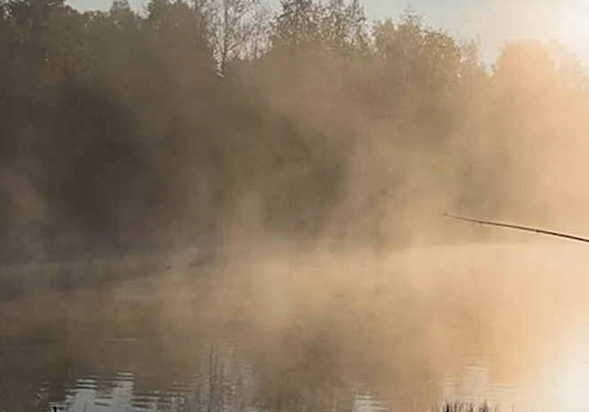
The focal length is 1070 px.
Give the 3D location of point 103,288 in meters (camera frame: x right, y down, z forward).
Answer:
(-6.92, 3.00, 40.57)

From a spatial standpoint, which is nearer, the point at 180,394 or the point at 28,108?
the point at 180,394

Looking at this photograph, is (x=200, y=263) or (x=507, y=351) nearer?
(x=507, y=351)

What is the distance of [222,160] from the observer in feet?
221

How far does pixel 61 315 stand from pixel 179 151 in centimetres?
3335

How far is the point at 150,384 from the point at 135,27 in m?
55.8

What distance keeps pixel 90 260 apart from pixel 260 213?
1818 cm

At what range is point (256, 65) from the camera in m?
76.1

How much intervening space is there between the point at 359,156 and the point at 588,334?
44.5m

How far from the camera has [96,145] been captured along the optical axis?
62.0 meters

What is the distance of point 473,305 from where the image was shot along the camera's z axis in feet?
125

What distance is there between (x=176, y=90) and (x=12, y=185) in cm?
1346

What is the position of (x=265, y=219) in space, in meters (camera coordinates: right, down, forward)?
(-1.76, 0.85, 68.86)

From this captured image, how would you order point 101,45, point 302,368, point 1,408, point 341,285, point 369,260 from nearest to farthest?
point 1,408, point 302,368, point 341,285, point 369,260, point 101,45

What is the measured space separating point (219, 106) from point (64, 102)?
10726mm

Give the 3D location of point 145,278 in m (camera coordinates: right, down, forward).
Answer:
(-5.87, 2.88, 44.05)

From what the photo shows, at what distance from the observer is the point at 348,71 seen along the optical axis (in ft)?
261

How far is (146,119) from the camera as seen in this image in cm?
6393

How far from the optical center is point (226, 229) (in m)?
65.5

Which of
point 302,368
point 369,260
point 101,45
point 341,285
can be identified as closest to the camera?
point 302,368

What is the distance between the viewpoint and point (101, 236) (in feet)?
196

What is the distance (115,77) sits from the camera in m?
64.7

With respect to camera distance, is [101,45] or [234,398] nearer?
[234,398]
